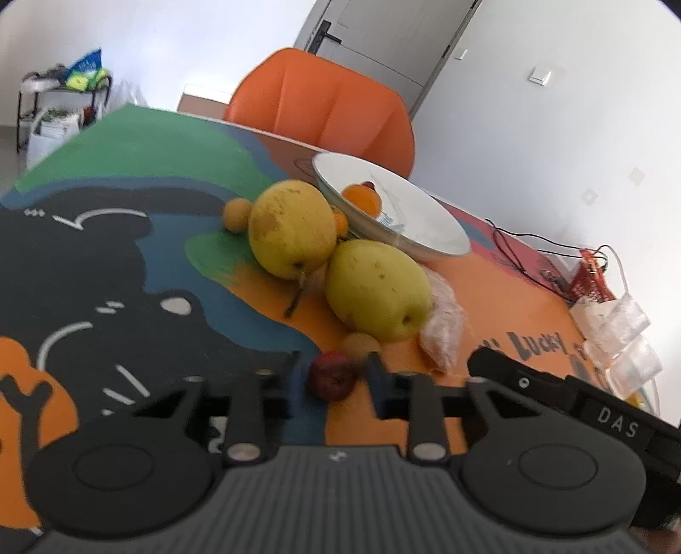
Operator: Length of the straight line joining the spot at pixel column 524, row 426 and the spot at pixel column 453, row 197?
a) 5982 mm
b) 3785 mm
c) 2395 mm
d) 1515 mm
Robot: d) 1515 mm
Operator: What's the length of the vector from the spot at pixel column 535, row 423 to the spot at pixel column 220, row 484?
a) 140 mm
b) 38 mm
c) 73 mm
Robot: c) 73 mm
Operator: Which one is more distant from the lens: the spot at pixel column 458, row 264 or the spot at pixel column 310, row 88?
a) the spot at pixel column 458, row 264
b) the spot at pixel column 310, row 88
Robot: b) the spot at pixel column 310, row 88
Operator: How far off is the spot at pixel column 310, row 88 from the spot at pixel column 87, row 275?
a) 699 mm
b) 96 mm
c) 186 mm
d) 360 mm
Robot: a) 699 mm
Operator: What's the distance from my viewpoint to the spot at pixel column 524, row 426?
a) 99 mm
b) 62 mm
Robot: b) 62 mm
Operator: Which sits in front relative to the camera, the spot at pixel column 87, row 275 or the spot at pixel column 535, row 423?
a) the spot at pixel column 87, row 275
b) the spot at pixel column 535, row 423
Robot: b) the spot at pixel column 535, row 423
